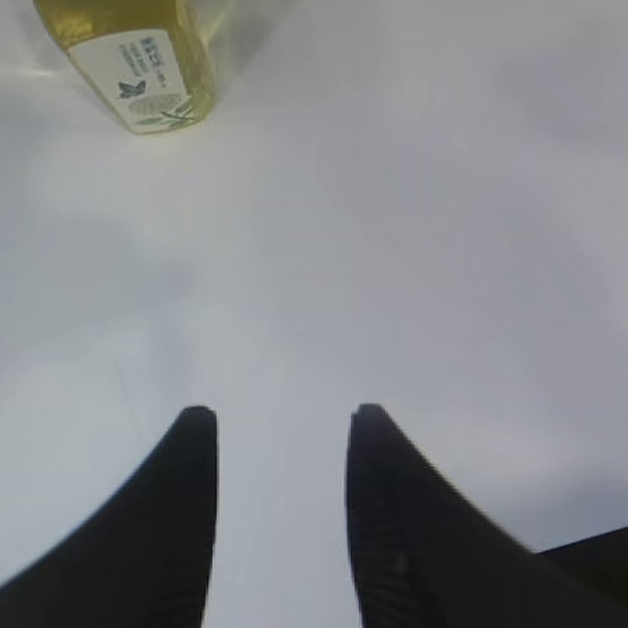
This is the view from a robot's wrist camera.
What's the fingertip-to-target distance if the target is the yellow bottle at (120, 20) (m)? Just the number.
0.223
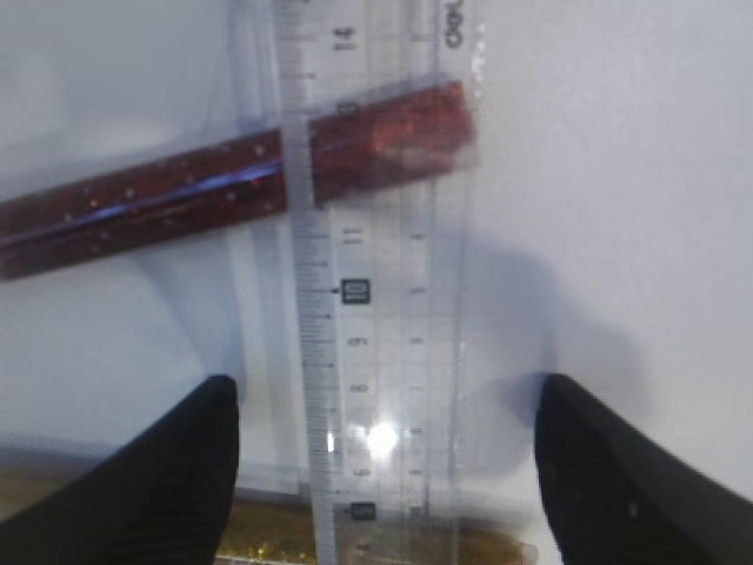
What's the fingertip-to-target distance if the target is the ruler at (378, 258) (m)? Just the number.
0.037
